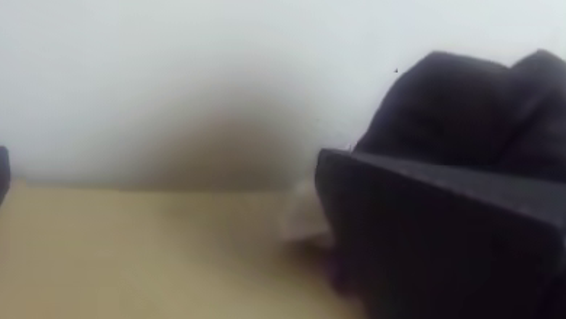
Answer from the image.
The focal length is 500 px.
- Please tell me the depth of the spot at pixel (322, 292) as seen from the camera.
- around 0.449 meters
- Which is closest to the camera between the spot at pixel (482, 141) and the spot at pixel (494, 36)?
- the spot at pixel (482, 141)
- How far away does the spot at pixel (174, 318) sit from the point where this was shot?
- around 0.409 meters
